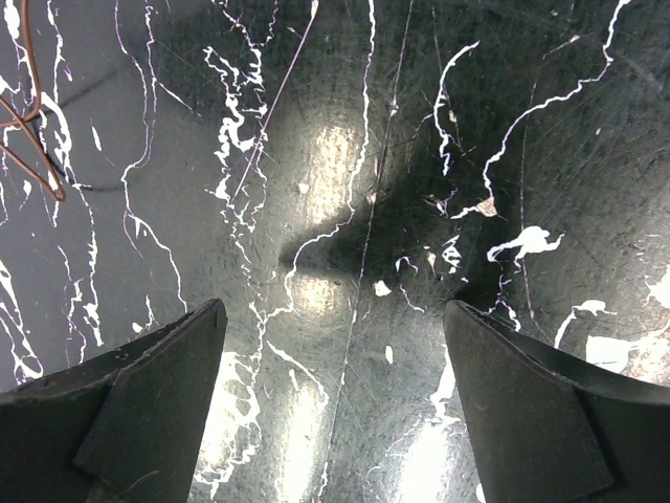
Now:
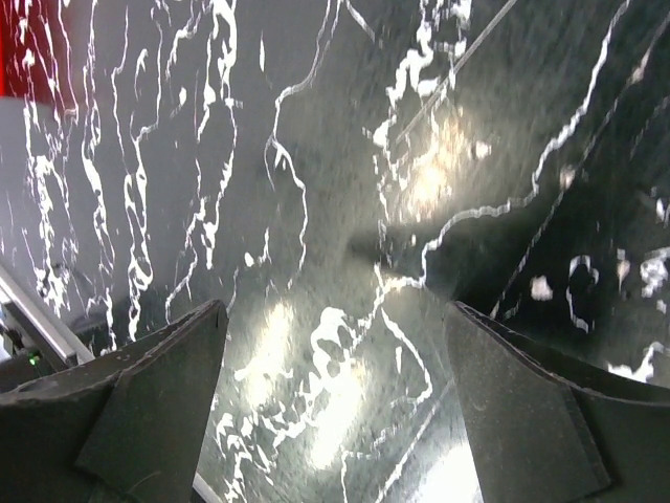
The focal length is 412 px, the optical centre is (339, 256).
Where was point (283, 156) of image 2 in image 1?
[142, 225]
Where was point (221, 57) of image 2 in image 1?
[57, 146]
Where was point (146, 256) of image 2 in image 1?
[30, 352]
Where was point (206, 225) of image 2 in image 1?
[86, 307]
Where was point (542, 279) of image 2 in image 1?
[381, 282]
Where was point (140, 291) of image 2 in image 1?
hidden
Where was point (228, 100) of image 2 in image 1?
[75, 185]
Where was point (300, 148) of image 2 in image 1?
[156, 215]
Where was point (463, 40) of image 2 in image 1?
[263, 104]
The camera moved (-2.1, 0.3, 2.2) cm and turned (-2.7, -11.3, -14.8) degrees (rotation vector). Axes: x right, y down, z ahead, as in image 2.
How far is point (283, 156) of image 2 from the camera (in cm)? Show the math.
Same point in image 1: (142, 225)
Lens distortion: small
Without the rotation = (142, 225) rotated by (2.7, 11.3, 14.8) degrees = (248, 172)
Parallax in x = 248 - 283 = -35 px
Pixels from centre = 248 - 339 = -91 px
Depth = (focal length · move right - pixels from centre · move ahead) / parallax = (412 · (-2.1) - (-91) · 2.2) / (-35) = (-865.2 - (-200.2)) / (-35) = -665 / (-35) = 19.0 cm
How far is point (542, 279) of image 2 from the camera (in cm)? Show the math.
Same point in image 1: (381, 282)
Lens distortion: small
Without the rotation = (381, 282) rotated by (2.7, 11.3, 14.8) degrees = (459, 284)
Parallax in x = 459 - 542 = -83 px
Pixels from centre = 459 - 339 = 120 px
Depth = (focal length · move right - pixels from centre · move ahead) / parallax = (412 · (-2.1) - 120 · 2.2) / (-83) = (-865.2 - 264) / (-83) = -1129.2 / (-83) = 13.6 cm
